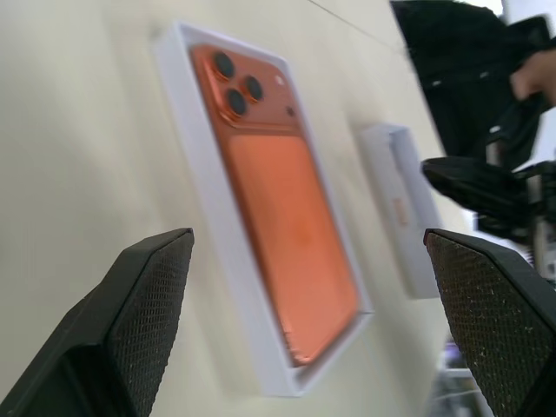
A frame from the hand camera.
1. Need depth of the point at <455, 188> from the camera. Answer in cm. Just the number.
24.7
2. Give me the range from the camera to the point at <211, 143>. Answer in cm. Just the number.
16.0
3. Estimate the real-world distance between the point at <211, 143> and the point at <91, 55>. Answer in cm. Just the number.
6.2
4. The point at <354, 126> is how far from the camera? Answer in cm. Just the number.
36.3
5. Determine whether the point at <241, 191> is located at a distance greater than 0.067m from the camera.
yes
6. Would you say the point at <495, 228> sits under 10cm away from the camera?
no
